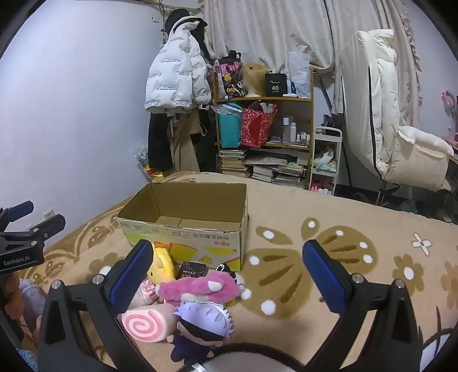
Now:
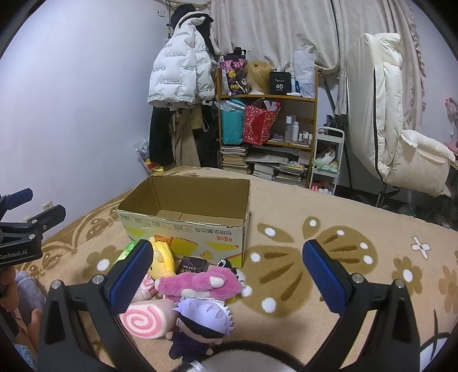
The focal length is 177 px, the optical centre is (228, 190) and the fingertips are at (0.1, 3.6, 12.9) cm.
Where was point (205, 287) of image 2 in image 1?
[204, 291]
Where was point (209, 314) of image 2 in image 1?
[208, 317]
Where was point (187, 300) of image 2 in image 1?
[187, 304]
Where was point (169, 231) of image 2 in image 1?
[168, 237]
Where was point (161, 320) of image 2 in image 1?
[162, 324]
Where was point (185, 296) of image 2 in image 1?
[184, 300]
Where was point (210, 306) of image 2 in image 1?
[209, 309]
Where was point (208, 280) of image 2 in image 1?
[206, 285]
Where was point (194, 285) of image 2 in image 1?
[193, 289]
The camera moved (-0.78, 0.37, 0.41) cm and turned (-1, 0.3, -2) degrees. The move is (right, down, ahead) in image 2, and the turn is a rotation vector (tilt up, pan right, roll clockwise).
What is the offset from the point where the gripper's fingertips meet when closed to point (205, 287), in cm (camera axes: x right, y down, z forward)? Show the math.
In image 1: (204, 291)
Lens distortion: too large to triangulate
Depth ≈ 20.3 cm
Right of the camera ≈ -2.9 cm
Down from the camera ≈ 12.6 cm
From the fingertips = (right, down, depth) − fingertips = (-2.9, 12.6, 20.3) − (0.1, 3.6, 12.9) = (-3.0, 9.0, 7.4) cm
Would the fingertips close on that exact spot? no
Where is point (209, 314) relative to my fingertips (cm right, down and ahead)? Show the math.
In image 1: (208, 317)
Lens distortion: too large to triangulate
Depth ≈ 18.6 cm
Right of the camera ≈ -2.4 cm
Down from the camera ≈ 16.0 cm
From the fingertips = (right, down, depth) − fingertips = (-2.4, 16.0, 18.6) − (0.1, 3.6, 12.9) = (-2.5, 12.4, 5.7) cm
Would the fingertips close on that exact spot? no
